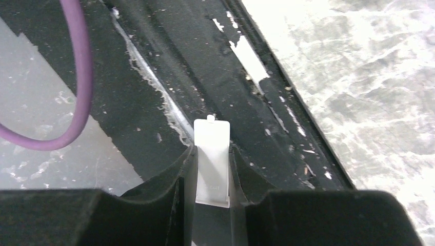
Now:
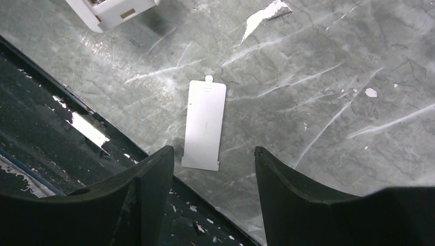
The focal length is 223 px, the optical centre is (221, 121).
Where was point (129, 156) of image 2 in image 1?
[283, 100]
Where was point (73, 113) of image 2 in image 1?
[242, 36]
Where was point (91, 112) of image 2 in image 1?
[263, 42]
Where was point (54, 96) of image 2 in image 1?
[228, 12]
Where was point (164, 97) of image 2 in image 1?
[351, 43]
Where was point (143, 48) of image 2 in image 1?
out of view
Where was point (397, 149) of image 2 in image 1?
out of view
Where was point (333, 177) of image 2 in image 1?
out of view
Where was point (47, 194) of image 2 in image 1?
[179, 120]
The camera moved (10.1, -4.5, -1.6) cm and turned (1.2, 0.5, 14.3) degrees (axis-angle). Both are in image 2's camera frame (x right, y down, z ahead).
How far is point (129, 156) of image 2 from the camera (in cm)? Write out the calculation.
Match in image 1: (283, 100)
Lens distortion: small
Corrected for the turn = (283, 100) rotated by (-1.2, -0.5, -14.3) degrees = (274, 90)
Parallax in x = 274 - 129 = 145 px
Pixels from centre = 274 - 221 = 53 px
Depth = (focal length × move right - pixels from centre × move ahead) / parallax = (223 × 10.1 - 53 × (-1.6)) / 145 = (2252.3 - (-84.8)) / 145 = 2337.1 / 145 = 16.1 cm
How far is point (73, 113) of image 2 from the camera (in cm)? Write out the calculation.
Match in image 1: (242, 36)
Lens distortion: small
Corrected for the turn = (242, 36) rotated by (-1.2, -0.5, -14.3) degrees = (219, 39)
Parallax in x = 219 - 73 = 146 px
Pixels from centre = 219 - 221 = -2 px
Depth = (focal length × move right - pixels from centre × move ahead) / parallax = (223 × 10.1 - (-2) × (-1.6)) / 146 = (2252.3 - 3.2) / 146 = 2249.1 / 146 = 15.4 cm
